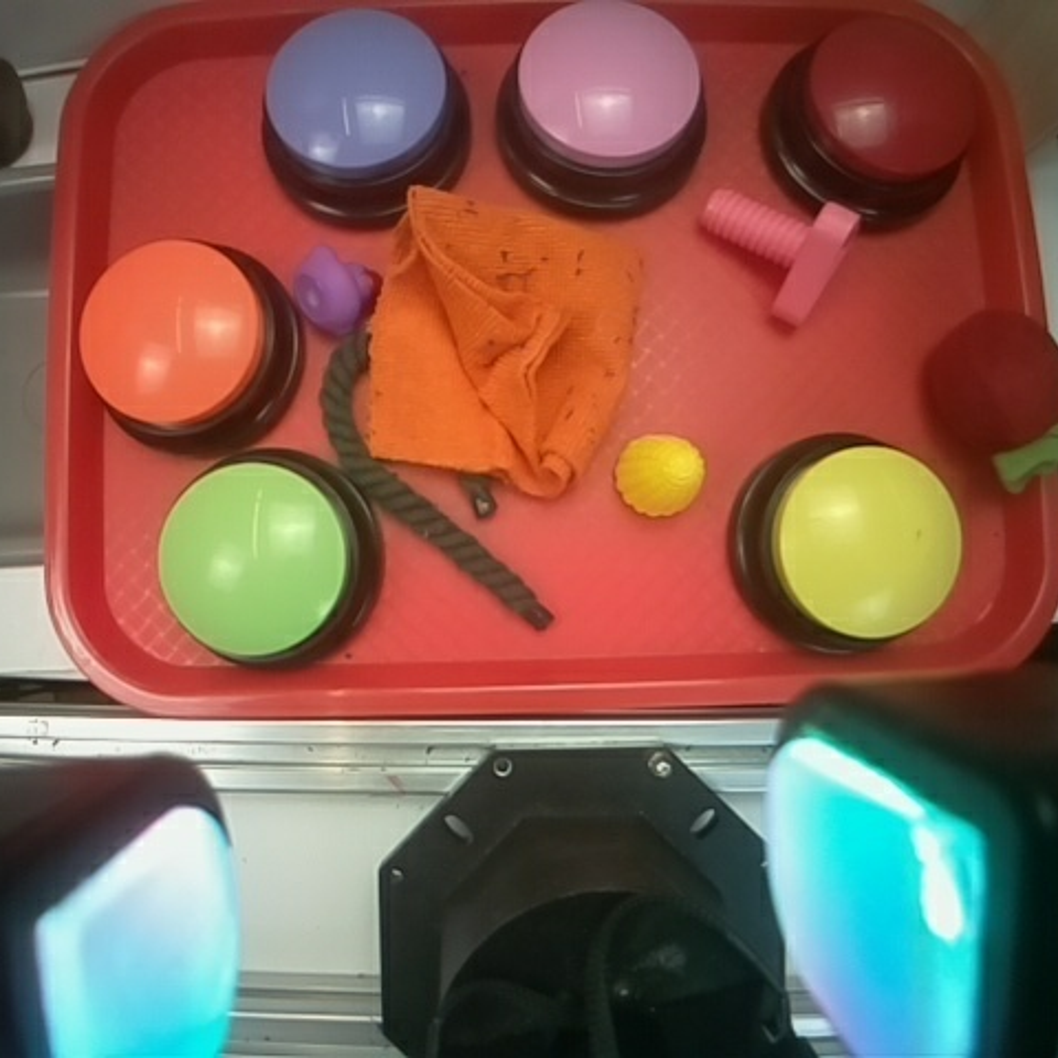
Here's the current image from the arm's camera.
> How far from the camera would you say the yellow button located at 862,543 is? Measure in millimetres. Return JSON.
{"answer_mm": 260}
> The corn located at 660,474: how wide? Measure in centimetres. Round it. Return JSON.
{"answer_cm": 3}
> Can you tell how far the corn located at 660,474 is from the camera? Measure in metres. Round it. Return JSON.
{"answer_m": 0.27}
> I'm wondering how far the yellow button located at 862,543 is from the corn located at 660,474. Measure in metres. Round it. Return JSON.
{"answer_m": 0.08}
